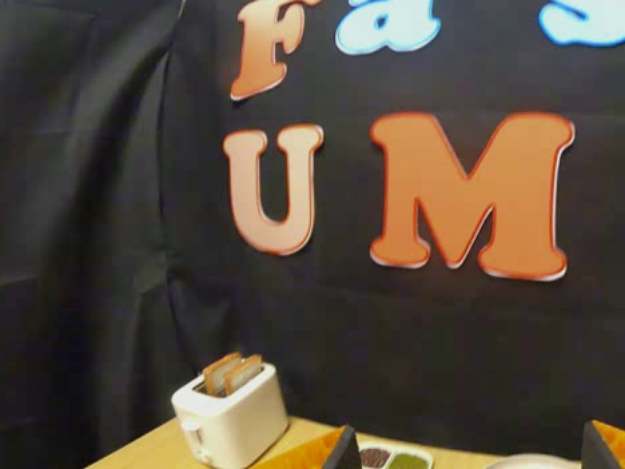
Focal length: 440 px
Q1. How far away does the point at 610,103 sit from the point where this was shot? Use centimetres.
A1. 52.4 cm

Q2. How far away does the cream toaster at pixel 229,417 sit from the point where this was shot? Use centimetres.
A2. 65.4 cm

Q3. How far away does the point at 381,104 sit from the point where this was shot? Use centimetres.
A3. 76.5 cm

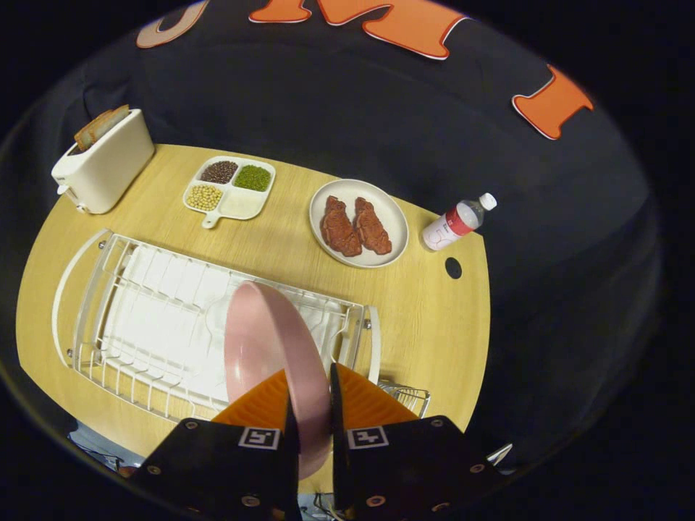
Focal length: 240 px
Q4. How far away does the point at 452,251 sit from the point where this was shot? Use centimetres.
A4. 51.9 cm

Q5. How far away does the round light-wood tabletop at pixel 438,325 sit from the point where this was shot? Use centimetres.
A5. 42.9 cm

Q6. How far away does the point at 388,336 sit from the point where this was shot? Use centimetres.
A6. 38.6 cm

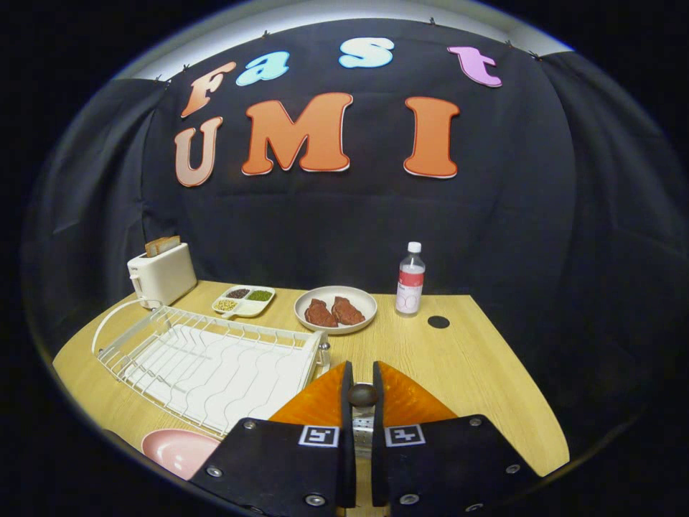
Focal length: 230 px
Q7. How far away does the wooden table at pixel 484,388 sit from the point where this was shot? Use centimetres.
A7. 27.8 cm

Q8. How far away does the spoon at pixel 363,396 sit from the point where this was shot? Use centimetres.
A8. 9.5 cm

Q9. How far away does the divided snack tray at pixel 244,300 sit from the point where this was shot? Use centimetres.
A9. 58.2 cm

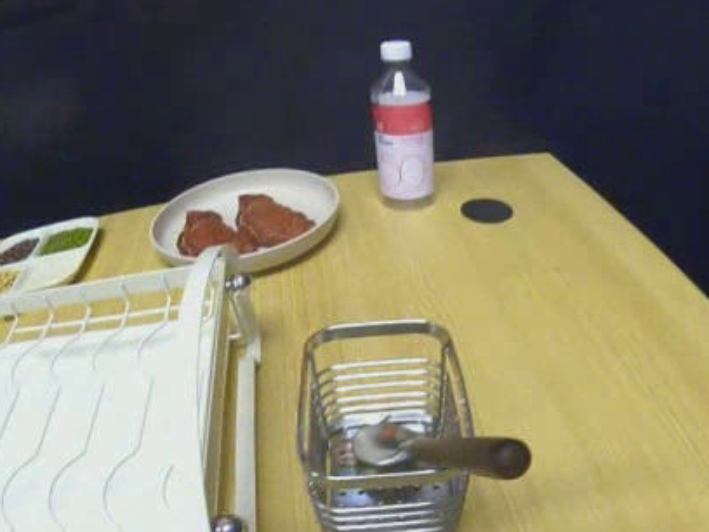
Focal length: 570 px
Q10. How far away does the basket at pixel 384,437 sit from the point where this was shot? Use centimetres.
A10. 27.5 cm

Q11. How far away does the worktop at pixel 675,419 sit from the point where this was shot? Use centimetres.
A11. 31.4 cm

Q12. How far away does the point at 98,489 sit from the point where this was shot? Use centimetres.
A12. 30.4 cm

